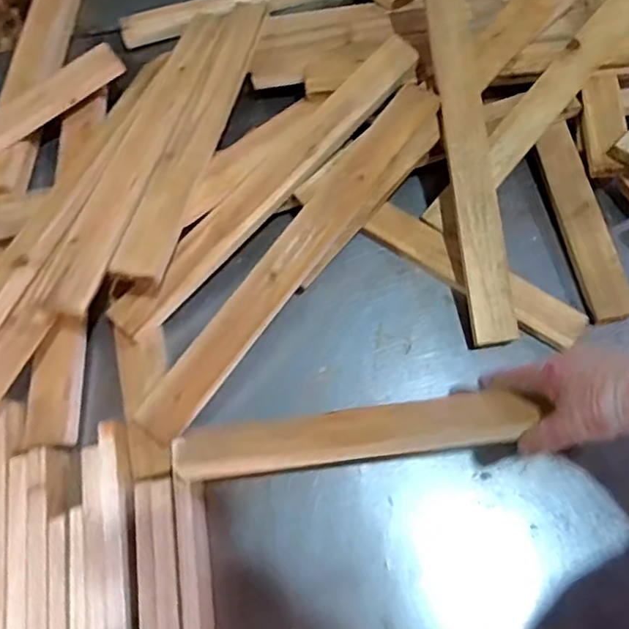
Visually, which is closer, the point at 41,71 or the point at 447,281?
the point at 447,281

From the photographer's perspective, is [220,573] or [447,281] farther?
[447,281]

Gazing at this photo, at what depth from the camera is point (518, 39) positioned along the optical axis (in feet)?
2.361

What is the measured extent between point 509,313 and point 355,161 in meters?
0.254

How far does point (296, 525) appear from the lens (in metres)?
0.594

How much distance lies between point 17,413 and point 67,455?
0.226 feet

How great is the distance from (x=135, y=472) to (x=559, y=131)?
26.42 inches

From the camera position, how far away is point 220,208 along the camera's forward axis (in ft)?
2.242

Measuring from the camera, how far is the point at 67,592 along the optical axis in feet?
1.776

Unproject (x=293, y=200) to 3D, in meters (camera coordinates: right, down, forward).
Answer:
(-0.025, -0.145, 0.714)

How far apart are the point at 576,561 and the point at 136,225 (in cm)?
58.0

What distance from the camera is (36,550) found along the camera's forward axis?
0.558 meters

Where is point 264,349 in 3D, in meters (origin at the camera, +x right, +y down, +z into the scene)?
(-0.056, 0.040, 0.664)

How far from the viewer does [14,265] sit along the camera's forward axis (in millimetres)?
610

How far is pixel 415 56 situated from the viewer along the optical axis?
735 millimetres

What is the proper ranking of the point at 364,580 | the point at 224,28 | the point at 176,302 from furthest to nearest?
the point at 224,28, the point at 176,302, the point at 364,580

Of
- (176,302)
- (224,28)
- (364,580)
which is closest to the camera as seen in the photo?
(364,580)

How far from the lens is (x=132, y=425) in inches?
24.48

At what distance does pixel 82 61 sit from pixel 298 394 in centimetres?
52.8

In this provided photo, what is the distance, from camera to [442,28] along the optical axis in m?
0.680

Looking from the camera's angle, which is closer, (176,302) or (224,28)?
(176,302)

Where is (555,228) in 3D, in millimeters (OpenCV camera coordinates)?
(320, -114, 721)

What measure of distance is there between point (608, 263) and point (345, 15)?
54.1 cm
